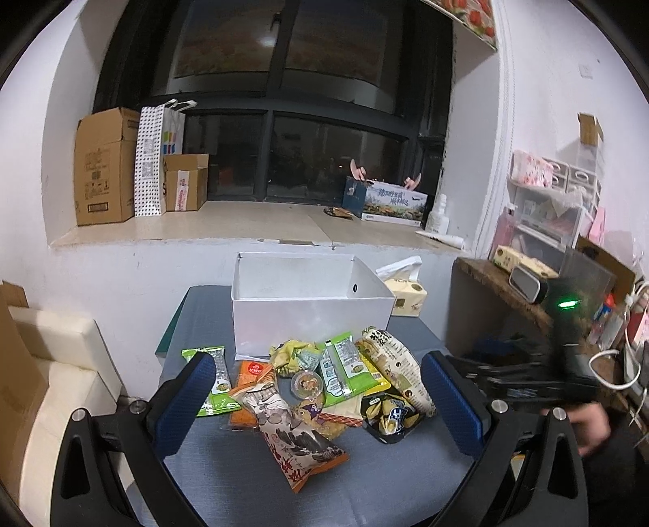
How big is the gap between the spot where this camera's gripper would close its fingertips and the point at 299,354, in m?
0.239

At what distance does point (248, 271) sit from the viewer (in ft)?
1.833

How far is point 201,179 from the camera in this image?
82.3 centimetres

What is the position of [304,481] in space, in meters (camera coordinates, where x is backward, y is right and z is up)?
(-0.221, -0.018, -0.234)

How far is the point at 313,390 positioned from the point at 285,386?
2.18 inches

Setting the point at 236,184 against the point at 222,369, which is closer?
the point at 222,369

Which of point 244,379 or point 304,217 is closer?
point 244,379

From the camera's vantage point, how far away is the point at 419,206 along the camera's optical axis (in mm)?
1008

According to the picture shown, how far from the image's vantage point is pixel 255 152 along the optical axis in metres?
0.980

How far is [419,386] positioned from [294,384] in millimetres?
187

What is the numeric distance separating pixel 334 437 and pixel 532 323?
23.11 inches

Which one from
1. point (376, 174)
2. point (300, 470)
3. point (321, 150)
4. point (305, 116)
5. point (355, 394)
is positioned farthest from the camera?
point (376, 174)

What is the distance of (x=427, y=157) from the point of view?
1063 millimetres

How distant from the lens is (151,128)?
567 millimetres

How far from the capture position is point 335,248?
667 millimetres

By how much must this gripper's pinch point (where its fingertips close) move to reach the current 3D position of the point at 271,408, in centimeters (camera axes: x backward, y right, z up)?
(-13.5, -5.8, -11.7)

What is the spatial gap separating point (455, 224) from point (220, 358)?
93.4cm

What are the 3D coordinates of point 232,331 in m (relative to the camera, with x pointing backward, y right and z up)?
(-0.474, -0.177, -0.102)

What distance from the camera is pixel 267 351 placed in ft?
1.389

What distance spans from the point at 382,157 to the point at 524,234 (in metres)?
0.770

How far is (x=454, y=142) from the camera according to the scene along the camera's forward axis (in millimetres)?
815

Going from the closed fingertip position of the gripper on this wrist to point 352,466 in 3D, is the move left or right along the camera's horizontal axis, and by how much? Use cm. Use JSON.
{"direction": "right", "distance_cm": 4.3}

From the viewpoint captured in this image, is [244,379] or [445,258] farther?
[445,258]

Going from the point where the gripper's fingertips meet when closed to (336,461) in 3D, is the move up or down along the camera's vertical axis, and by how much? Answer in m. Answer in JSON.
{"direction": "down", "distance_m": 0.174}

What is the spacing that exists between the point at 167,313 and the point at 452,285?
973 millimetres

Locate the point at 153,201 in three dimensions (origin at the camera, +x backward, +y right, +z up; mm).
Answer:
(-694, -579, 276)

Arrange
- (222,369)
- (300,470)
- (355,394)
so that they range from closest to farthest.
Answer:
(300,470), (355,394), (222,369)
